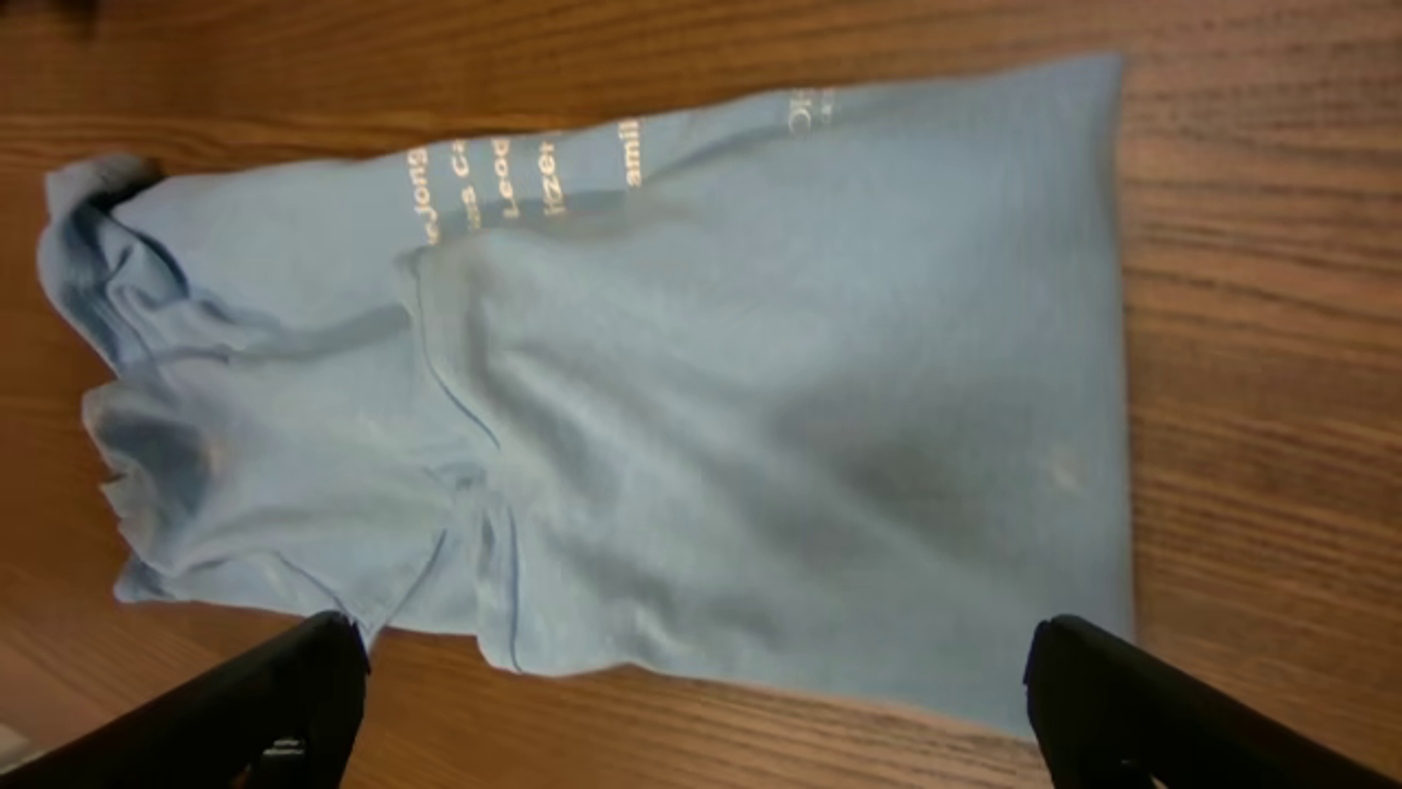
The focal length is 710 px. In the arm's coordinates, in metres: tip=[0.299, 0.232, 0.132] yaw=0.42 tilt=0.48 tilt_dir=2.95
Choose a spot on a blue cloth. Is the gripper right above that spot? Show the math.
Blue cloth: at (640, 391)
Going straight down, the gripper lands at: (861, 453)
Error right in the image ≈ -0.070 m
Error up in the image ≈ 0.014 m
Image right, in the arm's axes = (cos(yaw), sin(yaw)) = (cos(0.42), sin(0.42)) = (0.913, 0.408)
Image up, in the arm's axes = (-sin(yaw), cos(yaw)) = (-0.408, 0.913)
Move = error right × image right + error up × image up = -0.070 × (0.913, 0.408) + 0.014 × (-0.408, 0.913) = (-0.070, -0.016) m
New position = tip + move = (0.299, 0.232) + (-0.070, -0.016) = (0.229, 0.216) m
Length of the move = √((-0.070)² + (-0.016)²) = 0.072 m
Lined up (within 0.02 m)? 0.072 ≥ 0.02, so no
